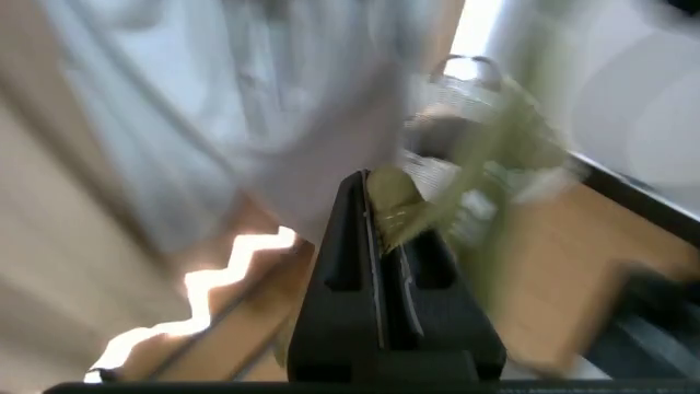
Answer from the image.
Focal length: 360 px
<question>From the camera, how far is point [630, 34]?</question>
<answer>105.0 cm</answer>
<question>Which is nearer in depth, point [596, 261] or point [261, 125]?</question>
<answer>Point [261, 125]</answer>
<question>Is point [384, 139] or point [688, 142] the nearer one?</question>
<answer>Point [384, 139]</answer>
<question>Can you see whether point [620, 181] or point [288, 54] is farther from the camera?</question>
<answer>Point [620, 181]</answer>
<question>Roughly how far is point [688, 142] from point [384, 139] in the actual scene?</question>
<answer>111.7 cm</answer>
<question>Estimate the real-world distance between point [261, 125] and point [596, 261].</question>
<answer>121.8 cm</answer>
